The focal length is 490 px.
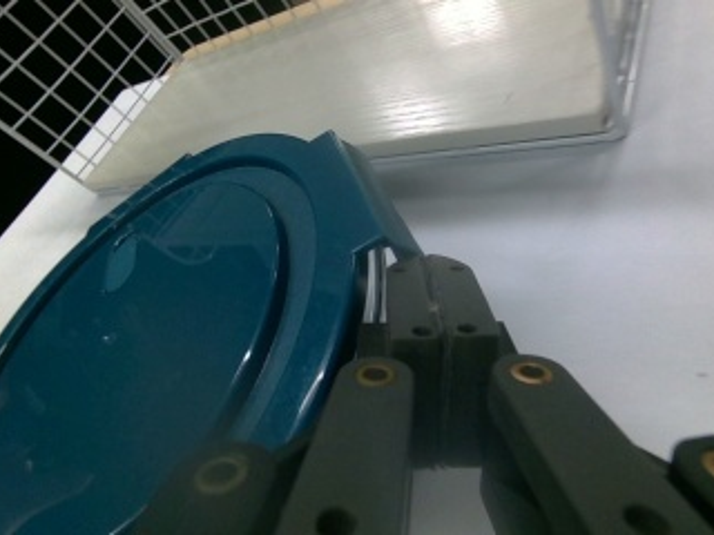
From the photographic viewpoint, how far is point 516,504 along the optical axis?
0.063 metres

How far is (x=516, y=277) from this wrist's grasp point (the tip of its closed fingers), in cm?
5.8

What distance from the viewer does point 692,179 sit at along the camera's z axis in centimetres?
14.1

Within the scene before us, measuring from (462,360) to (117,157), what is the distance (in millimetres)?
402

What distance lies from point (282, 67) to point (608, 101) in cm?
22.7

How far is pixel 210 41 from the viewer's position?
1.458ft

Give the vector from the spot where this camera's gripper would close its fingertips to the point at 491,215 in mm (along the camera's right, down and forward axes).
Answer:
(35, -26, 63)

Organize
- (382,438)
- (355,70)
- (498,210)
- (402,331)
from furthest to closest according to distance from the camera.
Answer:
(355,70)
(498,210)
(402,331)
(382,438)

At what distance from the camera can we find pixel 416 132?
203 millimetres

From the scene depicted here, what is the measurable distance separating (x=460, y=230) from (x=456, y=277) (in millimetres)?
89

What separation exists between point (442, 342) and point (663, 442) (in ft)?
0.242

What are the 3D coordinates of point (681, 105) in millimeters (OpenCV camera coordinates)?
(110, -55, 157)

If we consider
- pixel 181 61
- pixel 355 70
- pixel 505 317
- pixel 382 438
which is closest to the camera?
pixel 382 438

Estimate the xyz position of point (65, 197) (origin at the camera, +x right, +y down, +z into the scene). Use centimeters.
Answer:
(-26.6, -6.5, 45.5)

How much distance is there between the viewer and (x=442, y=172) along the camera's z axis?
20.1 centimetres

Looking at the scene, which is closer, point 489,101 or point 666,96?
point 666,96

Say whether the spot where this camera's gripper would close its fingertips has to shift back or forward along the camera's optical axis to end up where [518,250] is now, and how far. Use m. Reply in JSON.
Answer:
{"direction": "forward", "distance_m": 0.049}

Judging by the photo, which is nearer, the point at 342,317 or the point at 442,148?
the point at 342,317

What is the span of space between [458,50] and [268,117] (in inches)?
4.72

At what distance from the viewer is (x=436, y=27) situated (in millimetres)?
247

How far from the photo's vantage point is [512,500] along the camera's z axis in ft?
0.210

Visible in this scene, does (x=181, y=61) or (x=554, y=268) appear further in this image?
(x=181, y=61)

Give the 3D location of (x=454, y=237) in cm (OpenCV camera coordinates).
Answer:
(3.6, -1.1, 17.9)

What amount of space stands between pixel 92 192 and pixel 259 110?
204 millimetres

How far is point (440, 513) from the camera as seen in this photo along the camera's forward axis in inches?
4.89

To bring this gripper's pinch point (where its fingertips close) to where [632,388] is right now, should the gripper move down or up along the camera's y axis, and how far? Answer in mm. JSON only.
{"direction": "down", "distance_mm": 25}

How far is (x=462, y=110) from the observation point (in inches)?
7.70
